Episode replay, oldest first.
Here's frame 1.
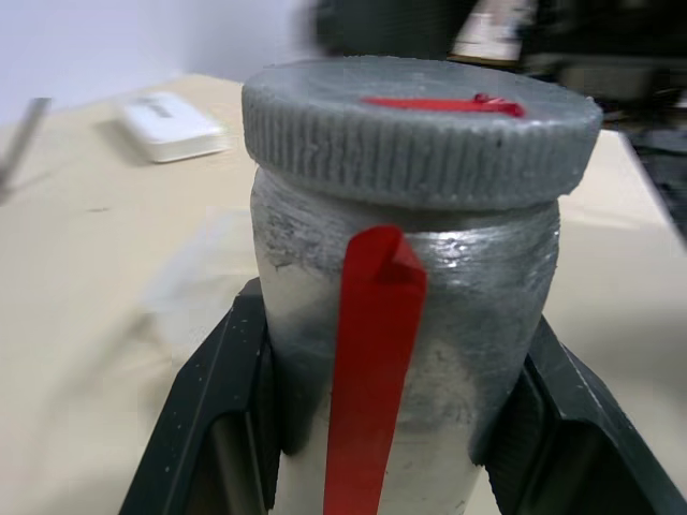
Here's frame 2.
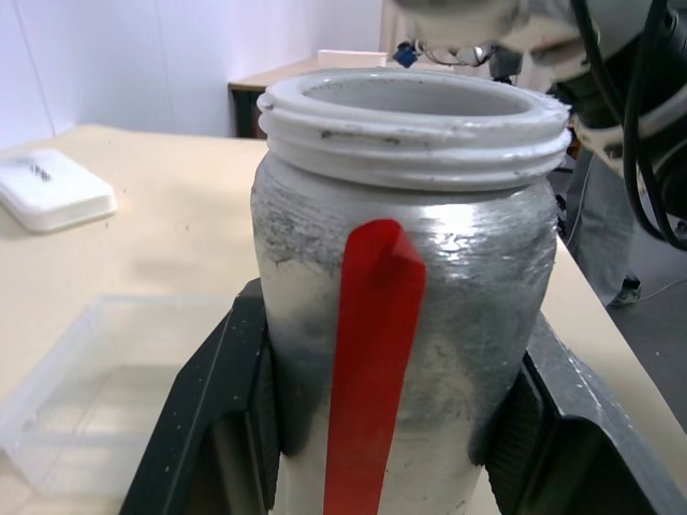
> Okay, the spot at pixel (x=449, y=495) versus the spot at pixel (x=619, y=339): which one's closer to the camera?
The spot at pixel (x=449, y=495)
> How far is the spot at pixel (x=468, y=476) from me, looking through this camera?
2.8 inches
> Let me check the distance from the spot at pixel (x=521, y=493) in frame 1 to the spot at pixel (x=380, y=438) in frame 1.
1.0 inches
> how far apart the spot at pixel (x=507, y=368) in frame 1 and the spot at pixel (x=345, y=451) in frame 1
1.0 inches
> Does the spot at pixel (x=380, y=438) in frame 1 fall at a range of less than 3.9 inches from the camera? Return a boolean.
True
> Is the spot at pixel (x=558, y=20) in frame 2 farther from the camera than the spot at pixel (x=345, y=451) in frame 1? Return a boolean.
True
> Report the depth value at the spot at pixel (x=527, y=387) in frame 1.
2.4 inches
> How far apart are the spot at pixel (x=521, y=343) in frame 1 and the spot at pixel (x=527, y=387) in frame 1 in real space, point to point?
0.3 inches
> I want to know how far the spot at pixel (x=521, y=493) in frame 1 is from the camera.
2.6 inches
